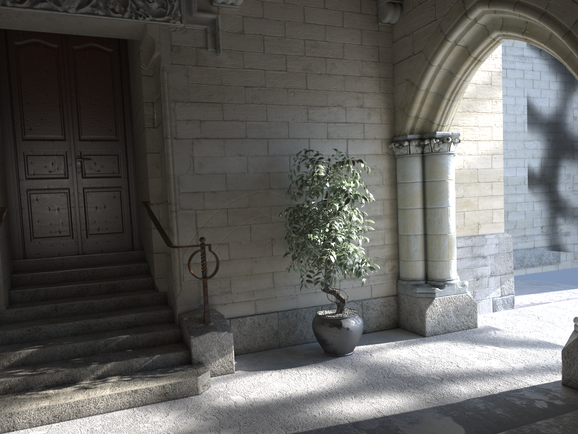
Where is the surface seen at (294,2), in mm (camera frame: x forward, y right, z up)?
(4065, 44, 1931)

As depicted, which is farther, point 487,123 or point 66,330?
point 487,123

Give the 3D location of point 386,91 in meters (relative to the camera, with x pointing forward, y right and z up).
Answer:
(4.46, 0.87, 1.33)

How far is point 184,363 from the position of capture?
137 inches

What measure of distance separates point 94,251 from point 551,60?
491 centimetres

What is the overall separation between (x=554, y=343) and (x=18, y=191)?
15.3ft

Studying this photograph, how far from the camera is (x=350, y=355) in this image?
3.87m

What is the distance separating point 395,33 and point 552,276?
302 inches

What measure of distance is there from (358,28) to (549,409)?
327cm

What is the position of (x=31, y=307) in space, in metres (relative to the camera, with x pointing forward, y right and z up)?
(3.75, -1.93, -0.50)

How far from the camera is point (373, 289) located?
451 cm

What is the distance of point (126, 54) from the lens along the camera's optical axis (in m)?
4.66

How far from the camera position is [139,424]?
2.79 m

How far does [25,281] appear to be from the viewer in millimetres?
4168

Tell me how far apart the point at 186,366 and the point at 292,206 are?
5.05ft

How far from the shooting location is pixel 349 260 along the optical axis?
3.55 metres

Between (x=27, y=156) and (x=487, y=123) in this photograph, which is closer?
(x=27, y=156)

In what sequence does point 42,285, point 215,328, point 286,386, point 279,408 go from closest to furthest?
point 279,408, point 286,386, point 215,328, point 42,285

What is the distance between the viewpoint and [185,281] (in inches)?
151

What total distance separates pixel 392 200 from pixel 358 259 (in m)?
1.06

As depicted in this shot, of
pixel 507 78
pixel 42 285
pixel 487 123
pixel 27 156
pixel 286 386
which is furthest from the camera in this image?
pixel 507 78

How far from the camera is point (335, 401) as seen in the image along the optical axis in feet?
9.81

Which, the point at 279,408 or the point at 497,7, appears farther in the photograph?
the point at 497,7
